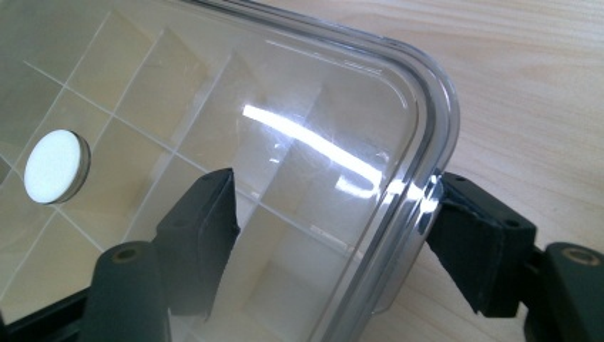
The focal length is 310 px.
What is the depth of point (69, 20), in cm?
22.5
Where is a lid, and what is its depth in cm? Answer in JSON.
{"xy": [234, 97], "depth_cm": 18.0}
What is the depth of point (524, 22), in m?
0.170
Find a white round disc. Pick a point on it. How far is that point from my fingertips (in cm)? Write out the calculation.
Where the fingertips would meet: at (325, 188), depth ~ 11.2 cm
White round disc: at (56, 157), depth ~ 14.1 cm
Forward = object depth - fingertip depth = 14.1 - 11.2 = 2.9 cm
Right of the fingertips ~ -12.2 cm
Down from the fingertips ~ -1.2 cm
Straight-line distance = sqrt(forward**2 + right**2 + down**2) = sqrt(2.9**2 + (-12.2)**2 + (-1.2)**2) = 12.6 cm
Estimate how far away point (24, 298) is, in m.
0.184
